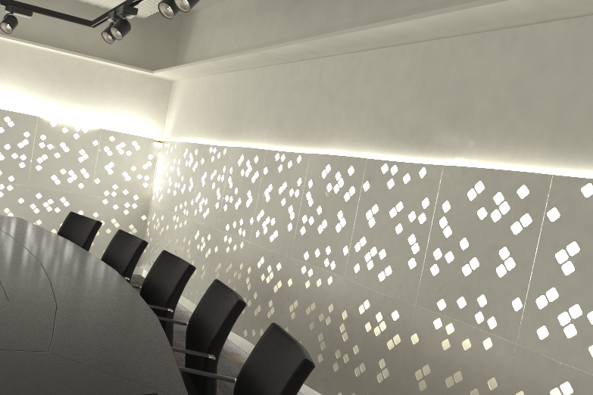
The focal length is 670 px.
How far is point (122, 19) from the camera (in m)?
3.969
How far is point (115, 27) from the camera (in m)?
4.168
